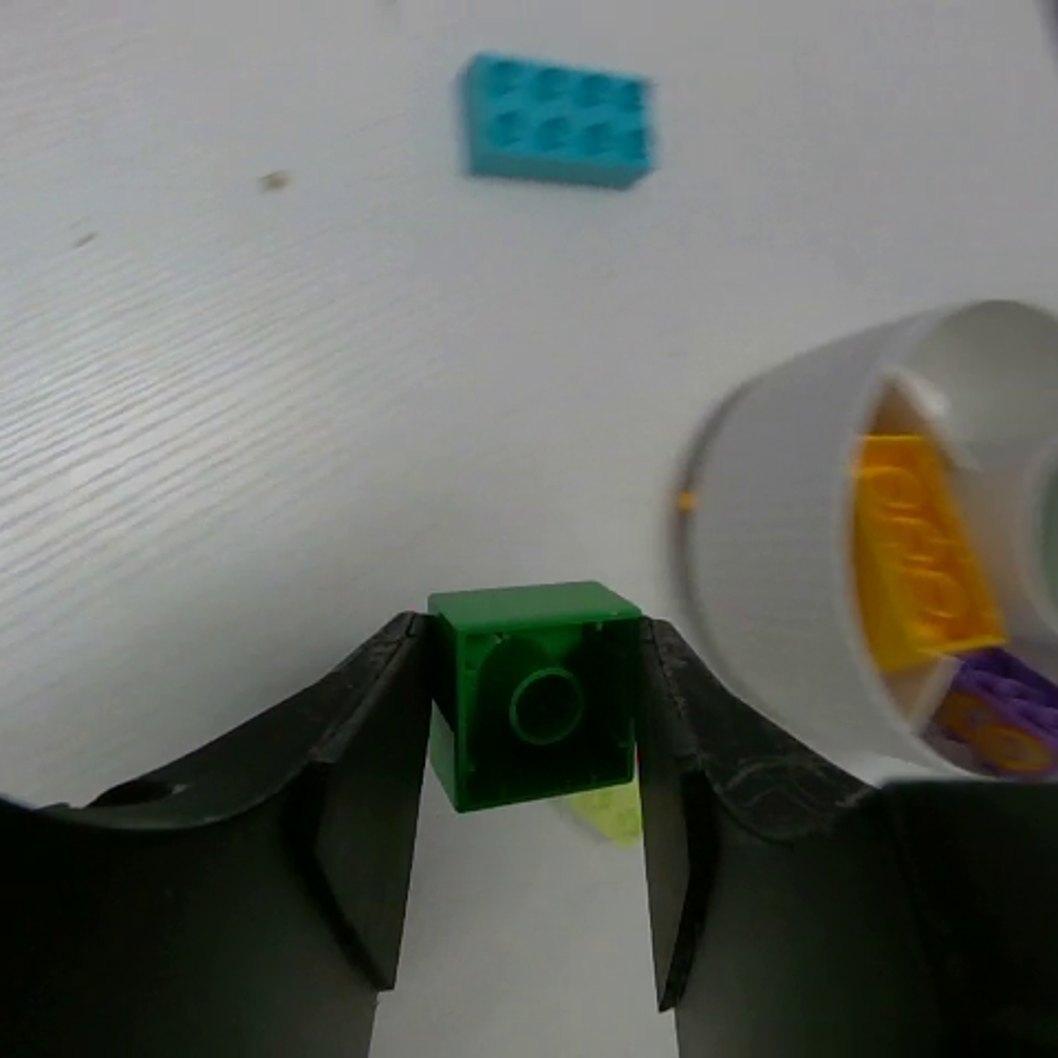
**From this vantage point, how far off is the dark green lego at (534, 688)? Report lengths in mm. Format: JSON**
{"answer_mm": 140}

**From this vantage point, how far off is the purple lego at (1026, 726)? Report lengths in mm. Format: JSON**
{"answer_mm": 247}

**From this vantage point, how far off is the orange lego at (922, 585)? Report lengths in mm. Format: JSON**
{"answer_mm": 234}

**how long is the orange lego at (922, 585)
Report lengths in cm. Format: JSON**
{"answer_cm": 6.3}

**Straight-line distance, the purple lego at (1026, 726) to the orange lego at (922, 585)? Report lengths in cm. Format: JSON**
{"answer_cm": 5.6}

